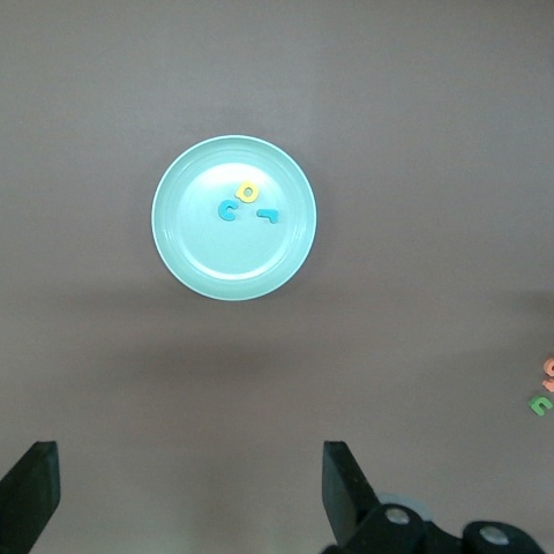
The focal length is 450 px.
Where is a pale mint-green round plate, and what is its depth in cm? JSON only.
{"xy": [233, 202], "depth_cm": 54.7}
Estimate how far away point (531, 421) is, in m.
0.621
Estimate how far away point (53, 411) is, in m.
0.604
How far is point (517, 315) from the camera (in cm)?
59.2
